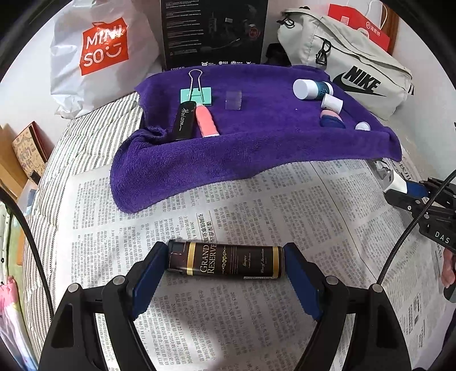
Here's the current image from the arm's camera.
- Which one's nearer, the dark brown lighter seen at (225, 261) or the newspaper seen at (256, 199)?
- the dark brown lighter
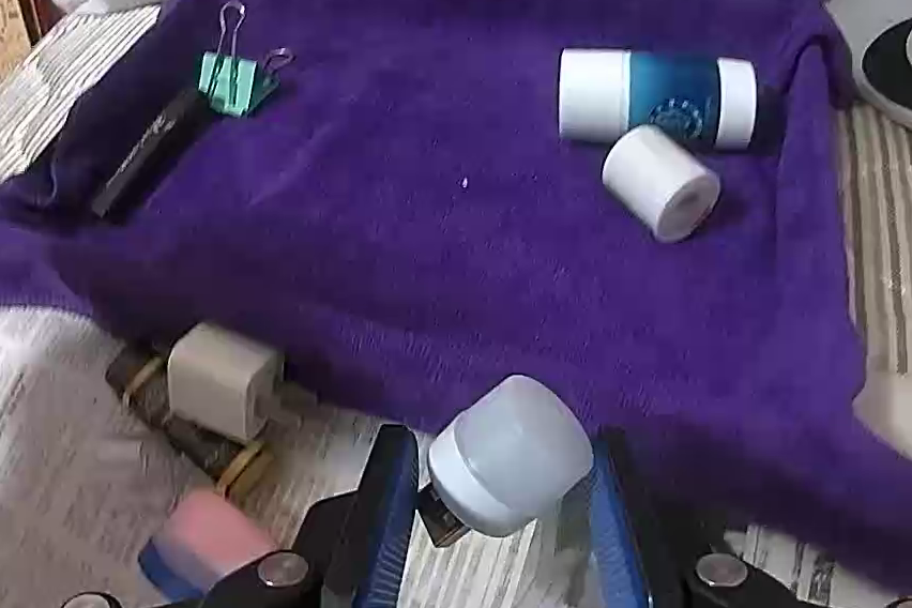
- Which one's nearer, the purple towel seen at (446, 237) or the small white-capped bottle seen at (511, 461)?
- the small white-capped bottle
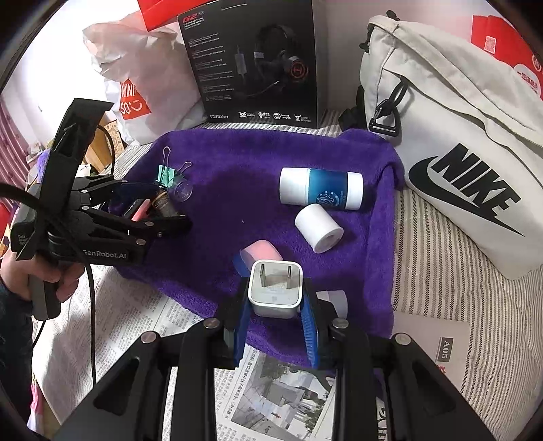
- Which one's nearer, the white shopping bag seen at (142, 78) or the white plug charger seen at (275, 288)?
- the white plug charger
